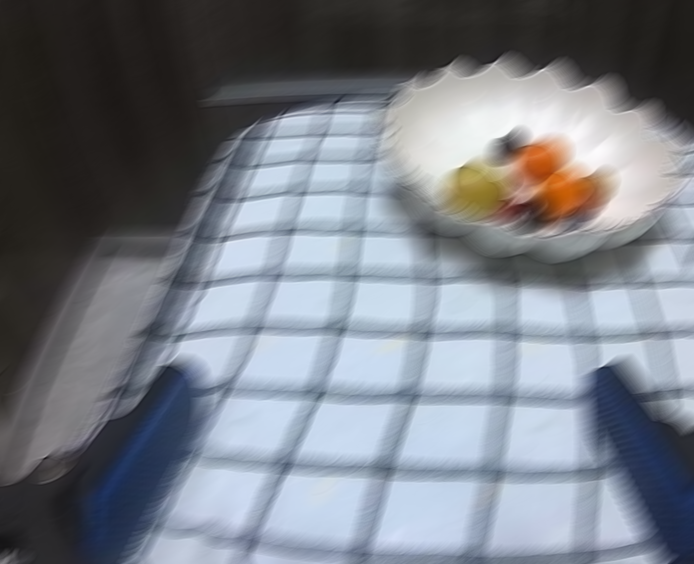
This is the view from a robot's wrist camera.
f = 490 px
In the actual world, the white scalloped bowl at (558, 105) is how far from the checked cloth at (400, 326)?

roughly 0.324 m

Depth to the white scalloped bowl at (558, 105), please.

Maybe 0.474 m.

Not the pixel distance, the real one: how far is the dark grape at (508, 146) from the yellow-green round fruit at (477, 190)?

Somewhere around 0.109 m.

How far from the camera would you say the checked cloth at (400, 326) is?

Maybe 0.347 m.

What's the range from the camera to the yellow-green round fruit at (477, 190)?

Looks like 0.375 m.

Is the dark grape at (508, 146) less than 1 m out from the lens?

Yes.

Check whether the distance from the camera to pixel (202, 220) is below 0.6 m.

Yes.

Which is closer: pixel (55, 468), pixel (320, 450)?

I'd say pixel (55, 468).

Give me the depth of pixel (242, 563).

0.238 m from the camera.

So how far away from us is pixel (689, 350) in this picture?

Its depth is about 0.293 m.

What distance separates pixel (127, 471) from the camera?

Its depth is about 0.077 m.

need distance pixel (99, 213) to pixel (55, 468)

1.109 m or so.

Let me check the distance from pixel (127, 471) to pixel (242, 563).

Roughly 0.206 m in a straight line.

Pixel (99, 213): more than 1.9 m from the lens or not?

No.

